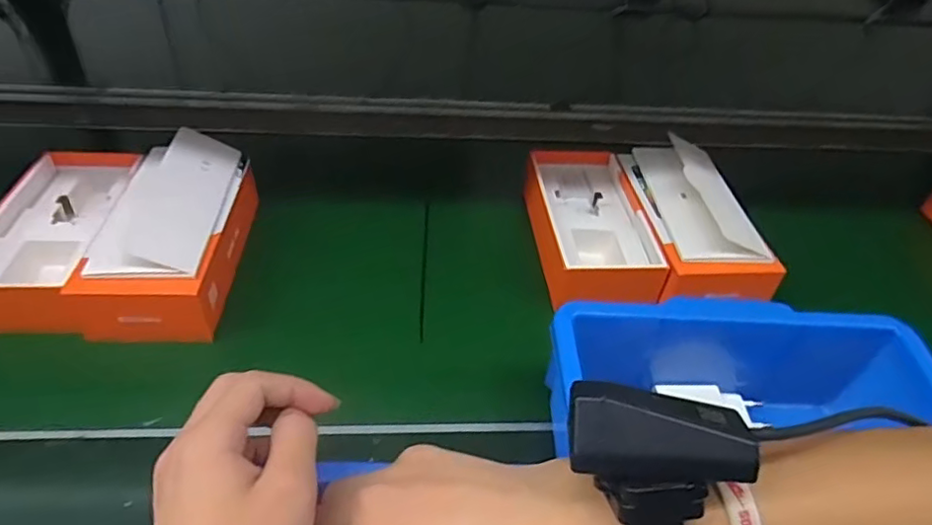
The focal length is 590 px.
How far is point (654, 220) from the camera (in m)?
0.535
